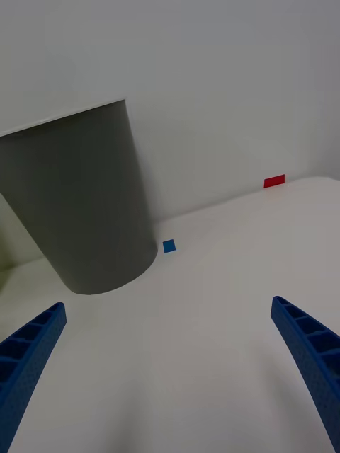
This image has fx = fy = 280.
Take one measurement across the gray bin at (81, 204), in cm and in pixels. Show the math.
Physical size: about 16.7 cm
Opposite edges: (18, 218), (144, 189)
Size in the image = sqrt((144 - 18)^2 + (218 - 189)^2) = 129 px
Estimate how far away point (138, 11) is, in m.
0.396
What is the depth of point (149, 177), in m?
0.511
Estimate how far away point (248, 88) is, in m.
0.469
